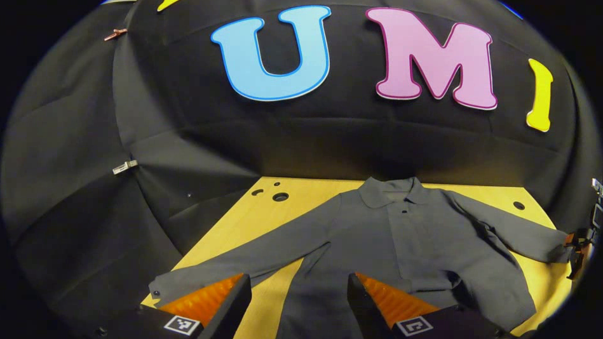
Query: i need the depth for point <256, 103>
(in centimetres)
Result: about 55.8 centimetres
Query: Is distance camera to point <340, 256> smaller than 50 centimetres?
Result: yes
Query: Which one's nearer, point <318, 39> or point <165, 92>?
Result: point <318, 39>
